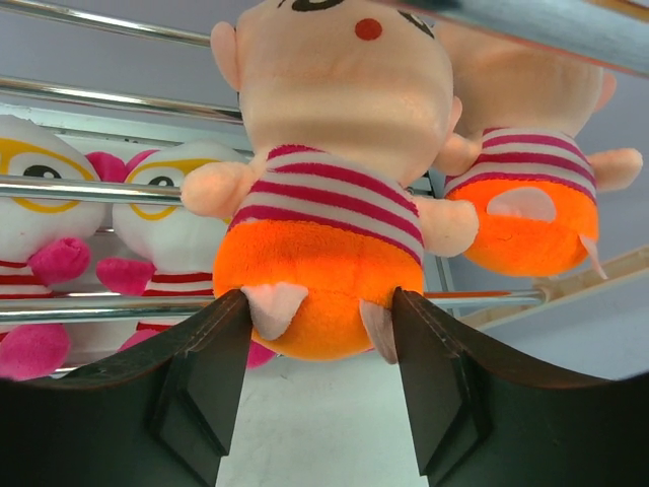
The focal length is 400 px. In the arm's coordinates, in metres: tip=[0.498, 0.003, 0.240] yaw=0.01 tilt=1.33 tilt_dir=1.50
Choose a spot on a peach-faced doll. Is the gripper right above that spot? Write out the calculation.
Peach-faced doll: pixel (335, 203)
Spot straight below the gripper: (314, 292)
Error right in the picture ≈ -0.002 m
Error up in the picture ≈ 0.024 m
Picture right, in the arm's axes = (cos(yaw), sin(yaw)) = (cos(0.01), sin(0.01)) = (1.000, 0.010)
Picture up, in the arm's axes = (-sin(yaw), cos(yaw)) = (-0.010, 1.000)
Move = error right × picture right + error up × picture up = -0.002 × (1.000, 0.010) + 0.024 × (-0.010, 1.000) = (-0.002, 0.024) m
New position = tip + move = (0.498, 0.003) + (-0.002, 0.024) = (0.496, 0.027) m
Distance to move = √((-0.002)² + 0.024²) = 0.024 m
Lined up (within 0.02 m)? 0.024 ≥ 0.02, so no
